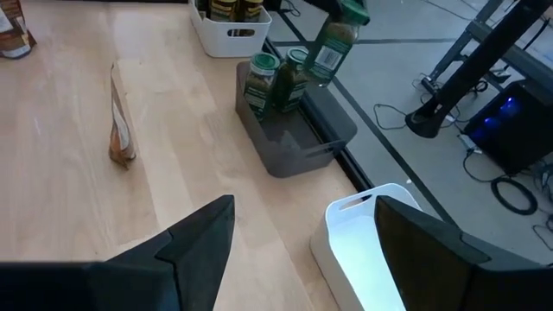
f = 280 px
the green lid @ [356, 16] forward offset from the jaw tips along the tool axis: 0.277 m
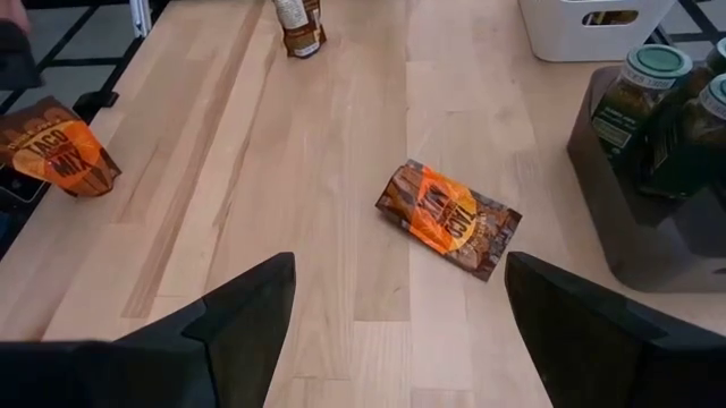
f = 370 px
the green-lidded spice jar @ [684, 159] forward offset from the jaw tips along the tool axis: 0.197 m
